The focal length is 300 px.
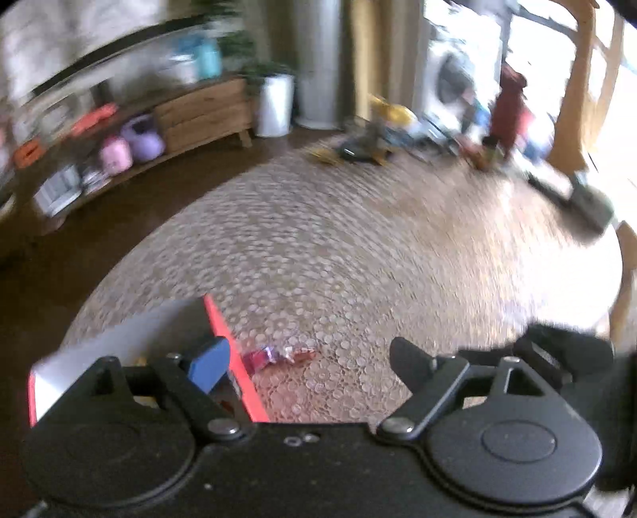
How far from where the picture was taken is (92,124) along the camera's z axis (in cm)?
110.6

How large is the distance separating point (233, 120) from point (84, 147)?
35.26 inches

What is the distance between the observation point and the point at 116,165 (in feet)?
4.091

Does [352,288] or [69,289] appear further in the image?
[69,289]

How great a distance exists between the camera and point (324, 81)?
1.506 meters

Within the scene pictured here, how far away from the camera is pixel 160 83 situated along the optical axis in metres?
1.262

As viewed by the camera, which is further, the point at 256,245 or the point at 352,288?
the point at 256,245

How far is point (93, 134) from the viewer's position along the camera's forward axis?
107.0 centimetres

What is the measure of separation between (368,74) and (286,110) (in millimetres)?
554

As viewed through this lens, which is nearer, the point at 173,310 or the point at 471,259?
the point at 173,310

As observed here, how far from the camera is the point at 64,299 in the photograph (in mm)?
1033

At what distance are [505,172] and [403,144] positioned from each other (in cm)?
28.1

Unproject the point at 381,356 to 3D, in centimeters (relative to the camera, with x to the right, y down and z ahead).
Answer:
(8.6, 10.5, 35.0)

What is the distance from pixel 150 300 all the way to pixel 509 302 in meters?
0.561

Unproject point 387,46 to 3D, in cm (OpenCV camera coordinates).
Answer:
(43.1, -129.2, 130.5)

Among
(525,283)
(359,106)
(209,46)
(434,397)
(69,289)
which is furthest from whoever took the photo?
(359,106)

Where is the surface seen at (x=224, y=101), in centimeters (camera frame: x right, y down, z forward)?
(-47.1, -91.1, 135.6)

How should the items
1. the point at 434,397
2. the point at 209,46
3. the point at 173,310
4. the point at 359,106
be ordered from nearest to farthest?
the point at 434,397, the point at 173,310, the point at 209,46, the point at 359,106

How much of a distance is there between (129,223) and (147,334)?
1.298 m

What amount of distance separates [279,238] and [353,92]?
1.479 m

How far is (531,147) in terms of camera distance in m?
0.565

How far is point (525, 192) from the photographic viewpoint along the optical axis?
55.6 centimetres

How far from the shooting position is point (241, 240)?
488 mm
